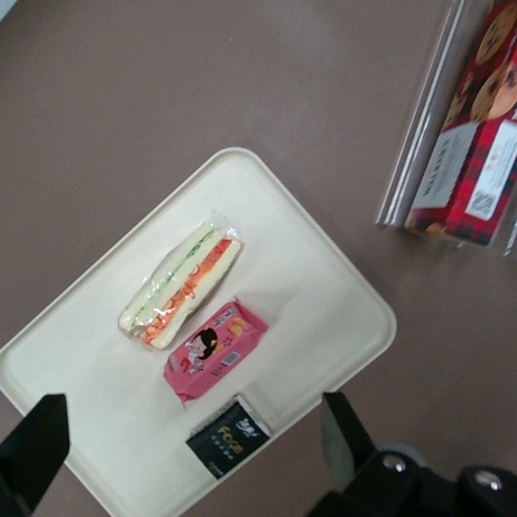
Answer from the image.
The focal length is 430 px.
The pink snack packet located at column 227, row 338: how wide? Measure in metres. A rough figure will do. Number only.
0.05
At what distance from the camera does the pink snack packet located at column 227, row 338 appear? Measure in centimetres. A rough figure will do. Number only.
42
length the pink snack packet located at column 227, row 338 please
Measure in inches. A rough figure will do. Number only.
4
